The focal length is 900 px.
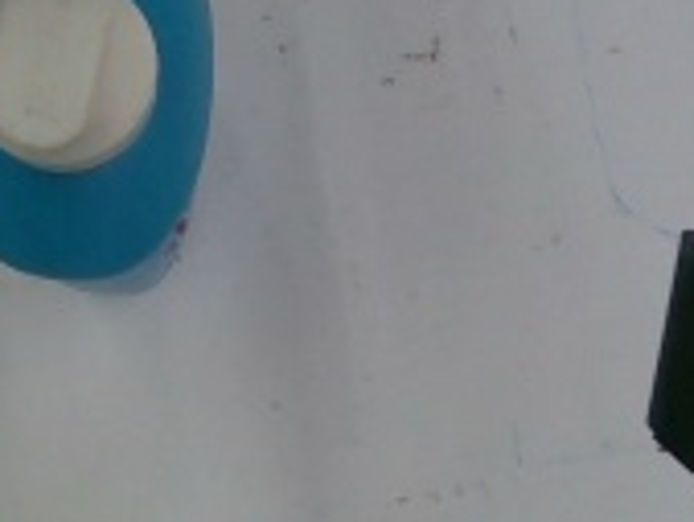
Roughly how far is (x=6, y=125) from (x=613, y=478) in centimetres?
28.7

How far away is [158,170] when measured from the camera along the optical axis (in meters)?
0.162

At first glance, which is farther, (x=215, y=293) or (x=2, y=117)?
(x=215, y=293)

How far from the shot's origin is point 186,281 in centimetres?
32.6

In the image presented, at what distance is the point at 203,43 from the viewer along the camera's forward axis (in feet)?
0.566

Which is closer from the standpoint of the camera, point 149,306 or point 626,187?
point 149,306

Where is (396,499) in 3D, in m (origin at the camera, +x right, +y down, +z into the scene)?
(0.016, 0.086, 0.339)

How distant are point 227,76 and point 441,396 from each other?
14.3cm

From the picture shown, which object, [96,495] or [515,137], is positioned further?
[515,137]

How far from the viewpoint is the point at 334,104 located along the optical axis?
0.339m

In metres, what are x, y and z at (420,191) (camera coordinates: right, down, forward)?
(0.026, -0.027, 0.345)

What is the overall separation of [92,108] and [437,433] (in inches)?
9.38

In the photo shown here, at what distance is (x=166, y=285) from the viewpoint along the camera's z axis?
1.066ft

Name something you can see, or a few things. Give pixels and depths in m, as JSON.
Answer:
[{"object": "bottle", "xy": [84, 84], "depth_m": 0.130}]

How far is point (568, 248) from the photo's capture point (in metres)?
0.355

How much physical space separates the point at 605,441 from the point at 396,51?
163mm

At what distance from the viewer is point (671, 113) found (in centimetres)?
36.4

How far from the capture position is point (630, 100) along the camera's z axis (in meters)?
0.361
